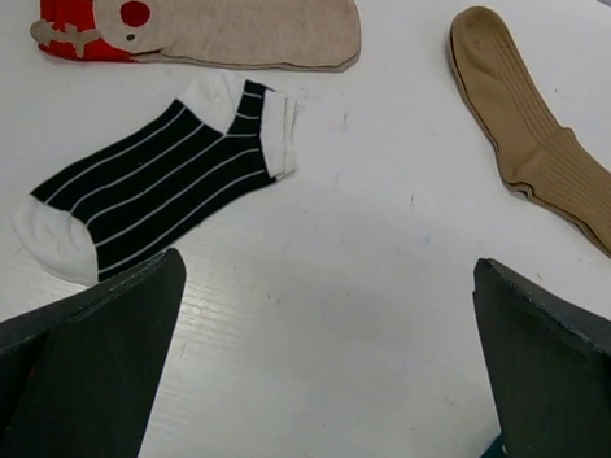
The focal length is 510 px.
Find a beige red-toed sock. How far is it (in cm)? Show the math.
Pixel: (206, 16)
Endpoints: (41, 3), (360, 42)
Apparent size = sqrt((360 - 41)^2 + (42 - 3)^2) = 321 px
Actual size: about 24.3 cm
Distance = focal length * actual size / apparent size = 510 * 24.3 / 321 = 38.6 cm
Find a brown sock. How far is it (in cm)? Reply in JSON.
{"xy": [557, 158], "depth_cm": 45.7}
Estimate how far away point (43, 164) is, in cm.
34.0
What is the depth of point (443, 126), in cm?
44.4
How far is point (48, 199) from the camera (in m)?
0.322
